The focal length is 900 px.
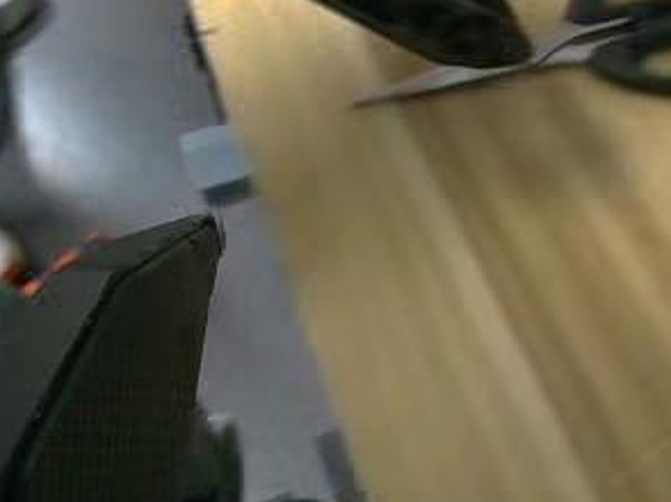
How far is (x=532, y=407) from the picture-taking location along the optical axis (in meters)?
0.242

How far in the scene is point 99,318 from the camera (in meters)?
0.079

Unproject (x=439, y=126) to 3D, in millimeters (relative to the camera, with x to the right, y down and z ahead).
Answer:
(35, -41, 293)

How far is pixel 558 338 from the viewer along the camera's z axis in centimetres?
25.0

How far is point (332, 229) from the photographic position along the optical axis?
10.94 inches

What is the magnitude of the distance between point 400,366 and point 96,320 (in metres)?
0.181

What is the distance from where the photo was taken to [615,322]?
25.0 cm

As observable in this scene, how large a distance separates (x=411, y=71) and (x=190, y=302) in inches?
8.62

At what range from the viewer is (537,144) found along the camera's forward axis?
0.284m

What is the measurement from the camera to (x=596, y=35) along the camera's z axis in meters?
0.300

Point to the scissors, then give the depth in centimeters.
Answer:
(647, 39), 29.4 centimeters

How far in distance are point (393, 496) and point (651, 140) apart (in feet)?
0.452

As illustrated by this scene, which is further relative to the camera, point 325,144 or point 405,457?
point 325,144

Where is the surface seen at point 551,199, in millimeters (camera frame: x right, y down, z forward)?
(67, -16, 273)

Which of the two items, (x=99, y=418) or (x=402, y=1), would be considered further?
(x=402, y=1)

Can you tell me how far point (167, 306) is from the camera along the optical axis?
0.305ft
